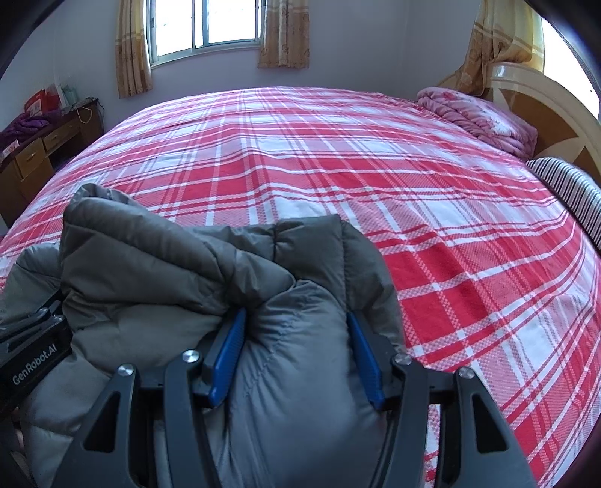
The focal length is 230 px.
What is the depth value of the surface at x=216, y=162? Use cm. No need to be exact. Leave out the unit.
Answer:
27
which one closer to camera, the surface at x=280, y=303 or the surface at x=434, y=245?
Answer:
surface at x=280, y=303
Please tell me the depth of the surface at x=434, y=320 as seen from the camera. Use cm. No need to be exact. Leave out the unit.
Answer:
13
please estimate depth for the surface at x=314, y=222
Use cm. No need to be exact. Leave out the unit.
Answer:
13
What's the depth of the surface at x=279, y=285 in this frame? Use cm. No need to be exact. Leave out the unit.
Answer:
11
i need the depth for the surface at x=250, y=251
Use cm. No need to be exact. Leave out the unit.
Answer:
13
